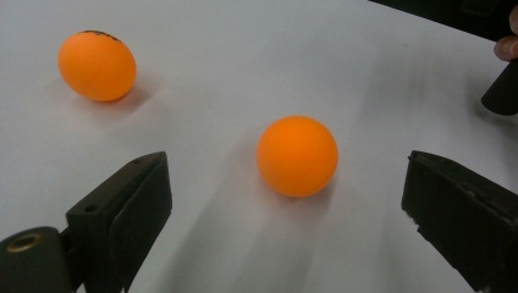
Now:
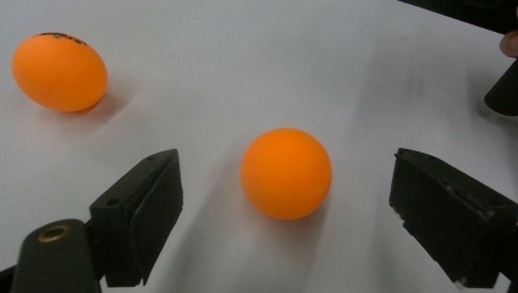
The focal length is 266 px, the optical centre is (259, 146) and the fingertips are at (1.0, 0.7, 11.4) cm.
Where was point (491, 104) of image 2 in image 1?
[488, 104]
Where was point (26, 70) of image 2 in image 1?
[69, 62]
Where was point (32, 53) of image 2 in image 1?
[76, 47]
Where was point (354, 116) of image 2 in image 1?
[359, 113]
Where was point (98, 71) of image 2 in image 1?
[128, 66]
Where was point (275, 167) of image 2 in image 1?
[288, 148]
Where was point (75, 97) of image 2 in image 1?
[109, 87]
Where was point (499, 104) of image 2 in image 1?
[495, 104]
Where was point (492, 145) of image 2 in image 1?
[489, 143]
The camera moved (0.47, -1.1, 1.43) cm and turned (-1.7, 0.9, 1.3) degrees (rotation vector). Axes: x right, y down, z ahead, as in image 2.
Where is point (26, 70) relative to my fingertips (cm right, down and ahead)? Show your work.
Match in image 1: (69, 62)
Lens distortion: small
Corrected for the turn = (69, 62) rotated by (1.7, -0.9, -1.3) degrees = (59, 57)
Shift in x = 59 - 26 = 33 px
Pixels from centre = 59 - 259 = -200 px
Depth = (focal length × move right - pixels from centre × move ahead) / shift = (266 × 0.47 - (-200) × 1.43) / 33 = (125.02 - (-286)) / 33 = 411.02 / 33 = 12.5 cm
Right of the camera ≈ -11.1 cm
Down from the camera ≈ -3.6 cm
Offset = (right, down, depth) - fingertips = (-11.1, -3.6, 12.5) - (1.0, 0.7, 11.4) = (-12.1, -4.3, 1.1) cm
Would closing now pinch that exact spot? no
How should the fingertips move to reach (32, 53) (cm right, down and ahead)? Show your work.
Match in image 1: (76, 47)
Lens distortion: small
Corrected for the turn = (76, 47) rotated by (1.7, -0.9, -1.3) degrees = (65, 41)
Shift in x = 65 - 32 = 33 px
Pixels from centre = 65 - 259 = -194 px
Depth = (focal length × move right - pixels from centre × move ahead) / shift = (266 × 0.47 - (-194) × 1.43) / 33 = (125.02 - (-277.42)) / 33 = 402.44 / 33 = 12.2 cm
Right of the camera = (x - centre x) × depth / focal length = (32 - 259) × 12.2 / 266 = -10.4 cm
Down from the camera = (y - centre y) × depth / focal length = (53 - 146) × 12.2 / 266 = -4.3 cm
Offset = (right, down, depth) - fingertips = (-10.4, -4.3, 12.2) - (1.0, 0.7, 11.4) = (-11.4, -5.0, 0.8) cm
Would closing now pinch that exact spot? no
